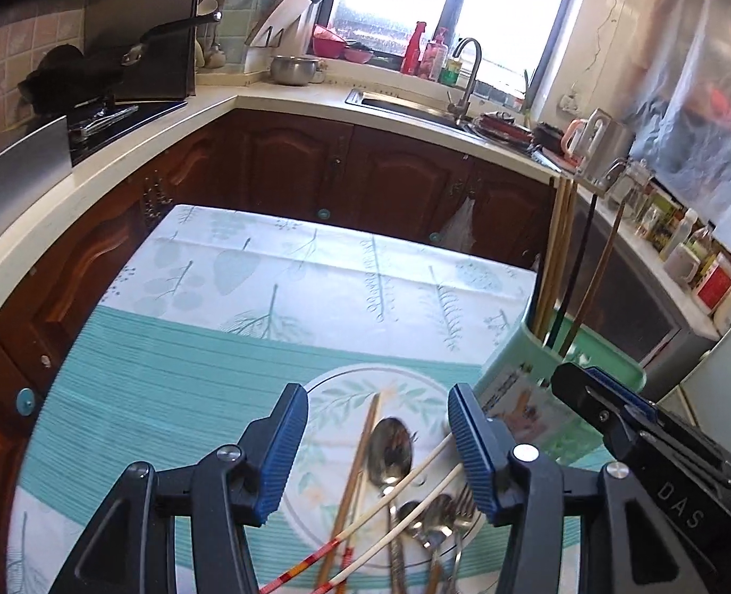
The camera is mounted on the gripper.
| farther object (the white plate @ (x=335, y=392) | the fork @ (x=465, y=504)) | The white plate |
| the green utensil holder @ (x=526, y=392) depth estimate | 18.0 centimetres |
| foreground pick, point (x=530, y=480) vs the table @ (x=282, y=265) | Point (x=530, y=480) |
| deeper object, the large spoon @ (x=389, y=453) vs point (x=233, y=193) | Point (x=233, y=193) |
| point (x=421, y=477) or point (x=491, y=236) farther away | Point (x=491, y=236) |
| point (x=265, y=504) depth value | 6.7 centimetres |
